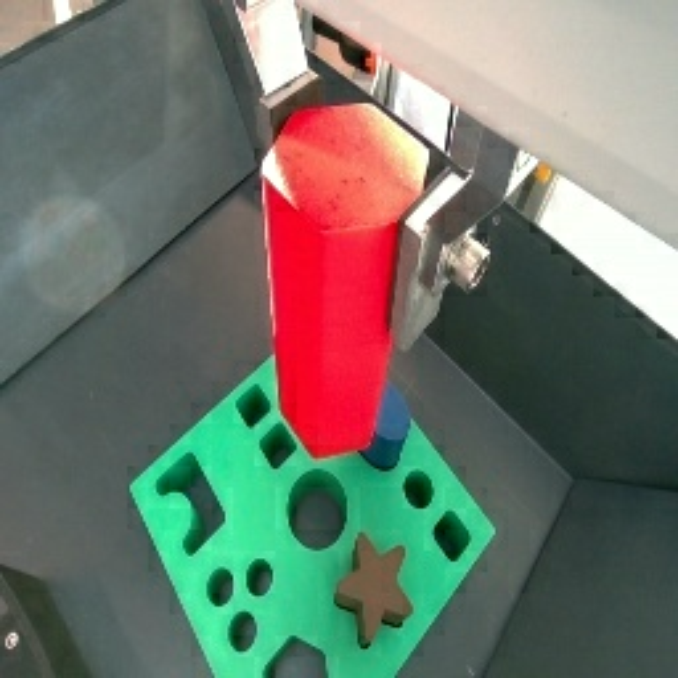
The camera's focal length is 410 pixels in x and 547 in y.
| distance camera to the prism seen at x=340, y=279 | 0.123 meters. |
| point x=274, y=64 to the prism seen at x=340, y=279 straight line | 0.059 meters. |
| camera-to-point x=358, y=361 distance | 0.152 meters. |
| estimated depth of point x=433, y=499 | 0.367 meters. |
| more distant of point x=512, y=613 / point x=335, y=263 | Point x=512, y=613. |
| spatial distance point x=358, y=361 to point x=83, y=250 | 0.450 meters. |
